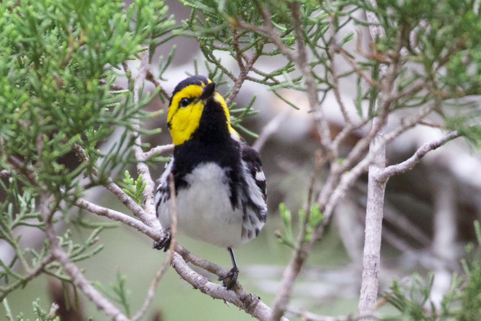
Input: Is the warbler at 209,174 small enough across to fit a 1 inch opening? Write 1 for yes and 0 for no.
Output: 0
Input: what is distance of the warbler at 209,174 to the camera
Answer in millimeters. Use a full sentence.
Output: Looking through the camera, the warbler at 209,174 is about 356 millimeters away.
